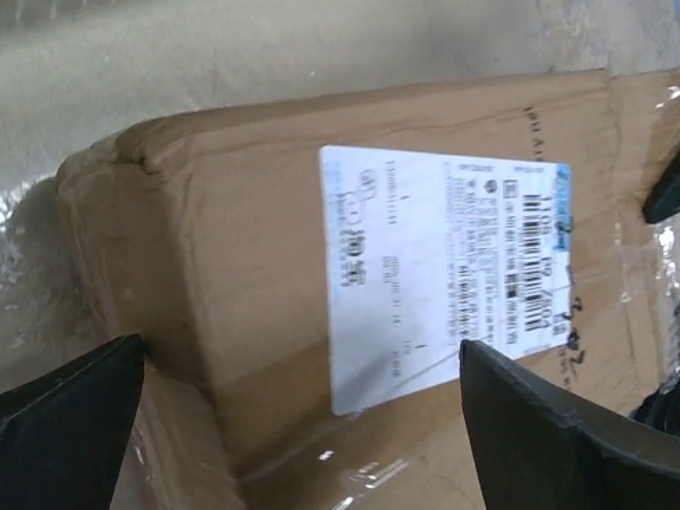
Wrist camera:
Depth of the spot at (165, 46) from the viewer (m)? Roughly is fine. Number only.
0.23

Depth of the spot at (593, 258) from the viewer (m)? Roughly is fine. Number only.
0.24

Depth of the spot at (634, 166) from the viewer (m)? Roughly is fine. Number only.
0.26

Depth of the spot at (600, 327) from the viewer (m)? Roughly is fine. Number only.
0.25

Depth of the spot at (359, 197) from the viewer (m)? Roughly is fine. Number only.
0.15

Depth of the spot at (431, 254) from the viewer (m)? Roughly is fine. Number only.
0.17

